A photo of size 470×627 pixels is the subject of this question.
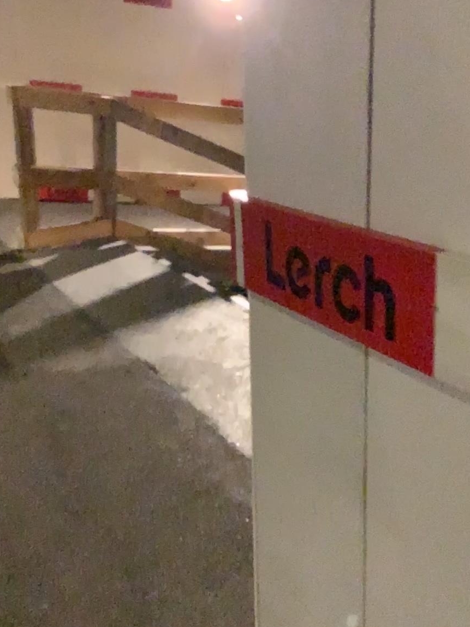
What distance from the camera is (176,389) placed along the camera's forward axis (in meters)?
3.58

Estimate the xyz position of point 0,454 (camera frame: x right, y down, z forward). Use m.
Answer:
(-0.81, 0.49, 3.09)

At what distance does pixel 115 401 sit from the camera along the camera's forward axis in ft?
11.4

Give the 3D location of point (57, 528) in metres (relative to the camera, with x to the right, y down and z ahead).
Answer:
(-0.51, 0.63, 2.60)

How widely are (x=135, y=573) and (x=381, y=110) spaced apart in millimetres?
1683

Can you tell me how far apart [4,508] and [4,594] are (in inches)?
17.6

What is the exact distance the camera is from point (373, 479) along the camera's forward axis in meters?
1.17

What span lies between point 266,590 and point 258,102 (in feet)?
2.85

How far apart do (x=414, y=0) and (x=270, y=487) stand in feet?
2.77

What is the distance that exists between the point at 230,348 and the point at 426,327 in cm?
302

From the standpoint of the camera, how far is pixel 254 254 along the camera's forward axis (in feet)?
4.48

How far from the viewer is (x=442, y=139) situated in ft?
3.14

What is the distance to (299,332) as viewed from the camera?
129 centimetres

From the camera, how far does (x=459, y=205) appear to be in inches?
35.7

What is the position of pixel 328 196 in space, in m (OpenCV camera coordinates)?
(0.13, -0.16, 1.18)

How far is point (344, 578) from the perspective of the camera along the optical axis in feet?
4.26

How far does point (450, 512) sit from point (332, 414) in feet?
0.93

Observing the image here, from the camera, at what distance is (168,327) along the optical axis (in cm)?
433
